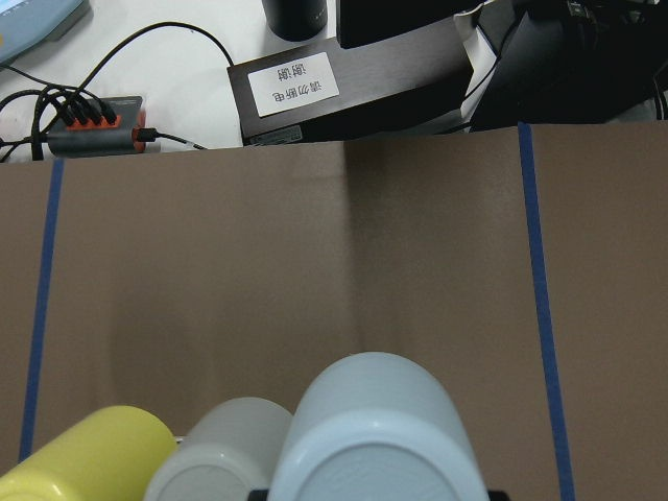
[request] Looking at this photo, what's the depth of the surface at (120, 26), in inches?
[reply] About 22.6 inches from the camera.
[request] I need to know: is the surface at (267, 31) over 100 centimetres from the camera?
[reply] no
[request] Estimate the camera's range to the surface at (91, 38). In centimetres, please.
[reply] 57.3 centimetres, roughly.
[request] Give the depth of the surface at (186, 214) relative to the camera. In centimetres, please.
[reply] Around 40.4 centimetres.
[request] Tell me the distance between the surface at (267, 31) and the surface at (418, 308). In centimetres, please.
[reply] Looks like 38.2 centimetres.
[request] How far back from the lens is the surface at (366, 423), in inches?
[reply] Estimated at 5.2 inches.
